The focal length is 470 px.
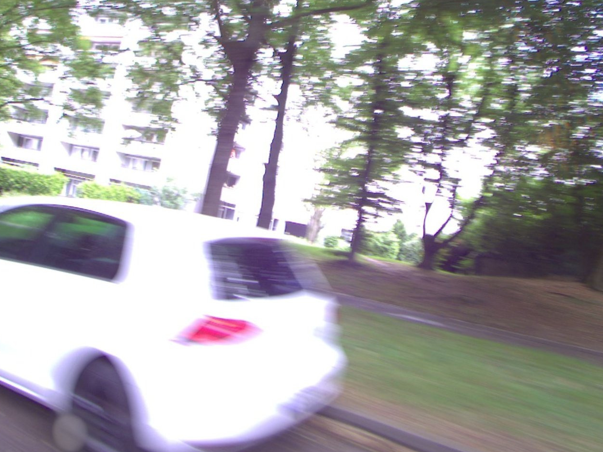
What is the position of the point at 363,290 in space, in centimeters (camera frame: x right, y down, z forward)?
(166, 164, 1267)

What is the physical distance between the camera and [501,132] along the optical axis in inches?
427

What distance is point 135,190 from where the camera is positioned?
134 feet

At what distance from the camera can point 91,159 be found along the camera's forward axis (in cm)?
4646

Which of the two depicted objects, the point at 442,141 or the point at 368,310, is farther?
the point at 442,141

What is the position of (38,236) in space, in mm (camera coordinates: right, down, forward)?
(-1766, 67, 3156)

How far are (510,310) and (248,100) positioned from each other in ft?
26.7

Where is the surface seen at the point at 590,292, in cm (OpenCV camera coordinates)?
(807, 178, 1335)

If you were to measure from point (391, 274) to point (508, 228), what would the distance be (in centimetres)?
616

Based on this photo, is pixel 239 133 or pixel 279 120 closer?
pixel 239 133

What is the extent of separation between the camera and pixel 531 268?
1599cm

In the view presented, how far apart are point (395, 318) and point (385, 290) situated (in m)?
4.34

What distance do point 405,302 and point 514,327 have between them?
2.49 m

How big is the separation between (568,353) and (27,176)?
39598 mm

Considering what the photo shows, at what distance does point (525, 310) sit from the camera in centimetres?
1168

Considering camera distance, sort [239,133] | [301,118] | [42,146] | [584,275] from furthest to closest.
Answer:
[42,146] → [301,118] → [584,275] → [239,133]

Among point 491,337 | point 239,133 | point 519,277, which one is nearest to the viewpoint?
point 239,133

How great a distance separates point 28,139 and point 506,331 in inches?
2086

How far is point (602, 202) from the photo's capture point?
14991 mm

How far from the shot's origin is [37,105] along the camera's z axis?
1565 cm

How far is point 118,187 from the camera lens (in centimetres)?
3876

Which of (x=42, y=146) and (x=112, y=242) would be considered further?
(x=42, y=146)

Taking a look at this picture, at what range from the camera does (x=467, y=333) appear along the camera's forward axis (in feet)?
28.5
